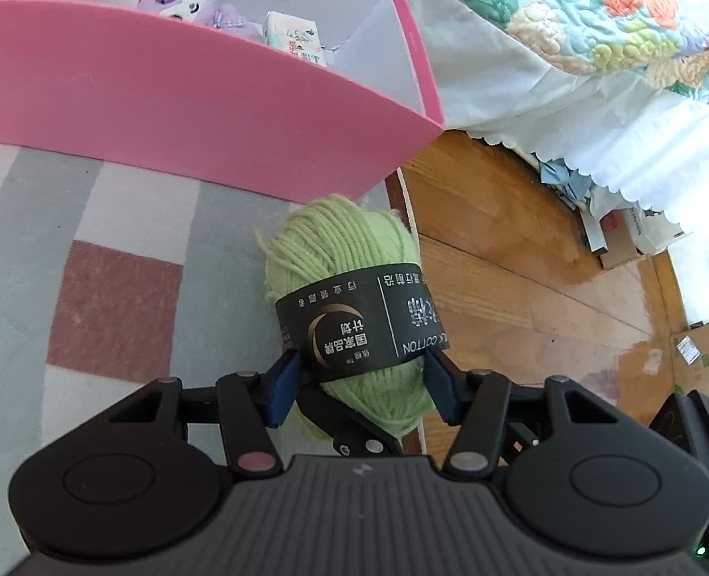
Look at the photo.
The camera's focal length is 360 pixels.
Q: If you measured straight from the pink box at (x=202, y=104) to the purple plush toy at (x=182, y=6) with a ruler, what would you get, in inches? Roughly is fine. Answer in JSON.
A: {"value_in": 4}
Q: how far away is the small printed carton at (x=291, y=37) from the camera in this shot
Answer in inches. Roughly is fine. Answer in JSON.
A: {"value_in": 9}
Q: Which is further into the scene, the purple plush toy at (x=182, y=6) or the wooden floor at (x=525, y=274)? Answer in JSON.
A: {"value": "wooden floor"}
Q: whether the surface at (x=585, y=540) is farther from the viewer than the pink box at (x=202, y=104)
Answer in JSON.
A: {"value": false}
Q: Using depth, how far is the small printed carton at (x=291, y=37) from the wooden floor at (x=525, y=274), in inches? Roughly is fine. Answer in JSON.
A: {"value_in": 15}
Q: Let me check the distance from the surface at (x=199, y=9) to the surface at (x=78, y=371). Answer in inches. Roughly is fine. Answer in JSON.
A: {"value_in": 9}
